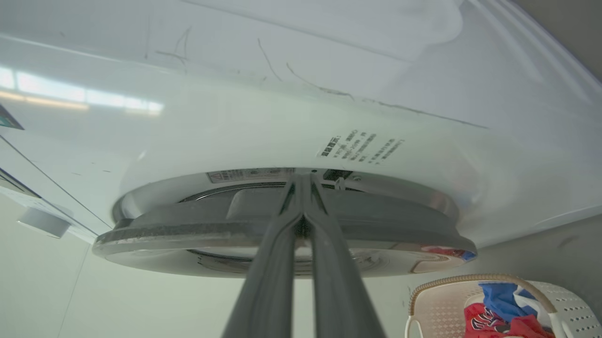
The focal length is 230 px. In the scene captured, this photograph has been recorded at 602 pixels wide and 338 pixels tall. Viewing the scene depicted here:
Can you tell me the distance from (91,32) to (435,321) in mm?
723

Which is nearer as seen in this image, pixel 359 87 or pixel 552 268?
pixel 359 87

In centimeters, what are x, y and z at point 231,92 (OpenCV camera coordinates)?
(-3.3, -3.7, 11.6)

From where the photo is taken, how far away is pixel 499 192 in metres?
0.233

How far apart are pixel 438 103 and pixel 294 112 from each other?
9.7cm

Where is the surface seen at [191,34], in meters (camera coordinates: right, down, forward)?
(-0.052, -0.064, 0.112)

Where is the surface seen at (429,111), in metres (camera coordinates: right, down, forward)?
(0.083, -0.035, 0.145)

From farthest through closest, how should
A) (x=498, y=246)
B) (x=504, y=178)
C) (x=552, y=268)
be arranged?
(x=498, y=246)
(x=552, y=268)
(x=504, y=178)

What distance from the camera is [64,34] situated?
0.313ft

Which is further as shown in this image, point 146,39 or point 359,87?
point 359,87

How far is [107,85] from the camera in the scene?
0.109 meters

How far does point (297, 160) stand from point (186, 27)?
10.0 cm

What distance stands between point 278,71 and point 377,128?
6.8 cm

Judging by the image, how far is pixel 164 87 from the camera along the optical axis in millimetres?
111

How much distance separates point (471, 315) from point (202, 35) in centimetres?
66.7

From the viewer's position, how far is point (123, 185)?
0.636 ft

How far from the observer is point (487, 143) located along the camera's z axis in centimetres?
16.3

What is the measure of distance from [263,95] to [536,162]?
23.5 centimetres

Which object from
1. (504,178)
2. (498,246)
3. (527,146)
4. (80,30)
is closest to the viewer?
(80,30)

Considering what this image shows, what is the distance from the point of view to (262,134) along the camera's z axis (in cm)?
14.3

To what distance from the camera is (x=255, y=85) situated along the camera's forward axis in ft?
0.377

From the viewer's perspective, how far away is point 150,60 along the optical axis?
0.103 meters
